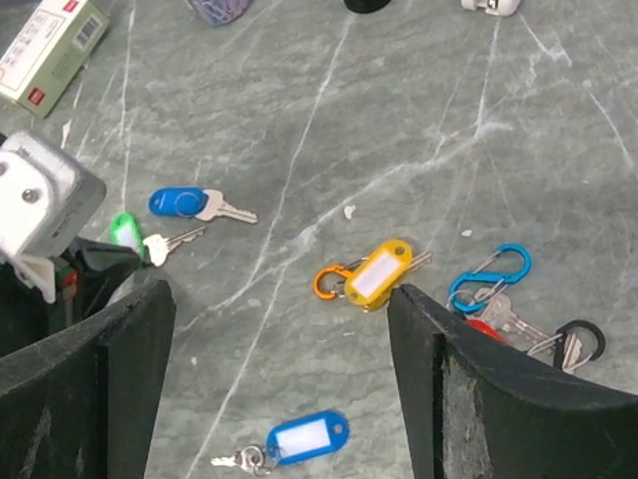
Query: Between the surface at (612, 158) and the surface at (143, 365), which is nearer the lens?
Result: The surface at (143, 365).
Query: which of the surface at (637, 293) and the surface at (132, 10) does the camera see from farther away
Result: The surface at (132, 10).
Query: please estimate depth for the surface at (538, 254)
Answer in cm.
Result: 31.7 cm.
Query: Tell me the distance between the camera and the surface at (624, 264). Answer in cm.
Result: 30.3 cm.
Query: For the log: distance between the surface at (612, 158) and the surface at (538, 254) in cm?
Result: 7.6 cm.
